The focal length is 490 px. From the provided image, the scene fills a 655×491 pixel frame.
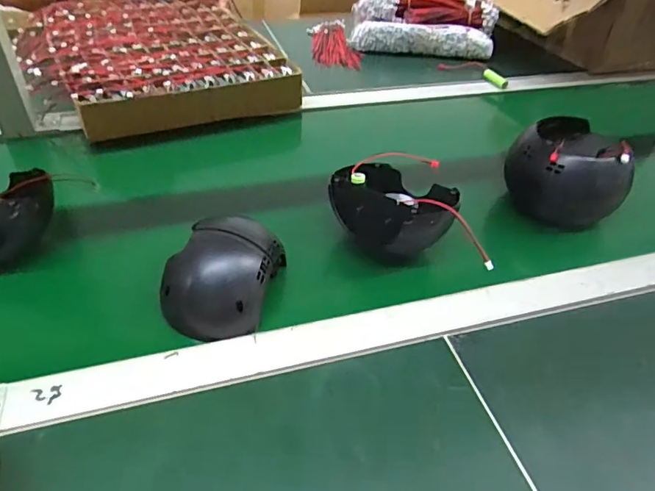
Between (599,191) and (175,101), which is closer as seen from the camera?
(599,191)

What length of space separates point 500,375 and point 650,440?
0.117 m

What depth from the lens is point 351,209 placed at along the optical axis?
507 millimetres

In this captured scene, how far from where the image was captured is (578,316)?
1.520ft

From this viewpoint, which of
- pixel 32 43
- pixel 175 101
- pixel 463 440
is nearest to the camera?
pixel 463 440

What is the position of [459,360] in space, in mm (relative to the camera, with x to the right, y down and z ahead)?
(112, 97, 417)

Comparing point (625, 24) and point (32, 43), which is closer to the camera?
point (32, 43)

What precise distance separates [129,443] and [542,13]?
0.912 m

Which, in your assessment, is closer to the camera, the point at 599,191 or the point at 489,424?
the point at 489,424

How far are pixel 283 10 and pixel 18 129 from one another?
1.343 metres

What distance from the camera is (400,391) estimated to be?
0.394 metres

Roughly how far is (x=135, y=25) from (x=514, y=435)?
2.750ft

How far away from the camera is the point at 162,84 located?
65.8 centimetres

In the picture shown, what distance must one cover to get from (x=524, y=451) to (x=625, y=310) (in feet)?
0.654

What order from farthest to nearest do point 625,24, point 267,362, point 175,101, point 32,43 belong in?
1. point 625,24
2. point 32,43
3. point 175,101
4. point 267,362

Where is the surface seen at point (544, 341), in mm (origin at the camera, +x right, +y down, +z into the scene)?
(194, 86, 442)

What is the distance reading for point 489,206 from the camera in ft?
2.116

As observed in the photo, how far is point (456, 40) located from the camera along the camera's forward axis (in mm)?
921

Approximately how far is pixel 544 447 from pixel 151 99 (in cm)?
58.5

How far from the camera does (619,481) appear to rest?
1.163ft

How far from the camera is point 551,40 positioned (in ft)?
3.273

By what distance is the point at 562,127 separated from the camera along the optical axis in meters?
0.565

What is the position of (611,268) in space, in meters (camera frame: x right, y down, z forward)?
(0.299, 0.024, 0.521)
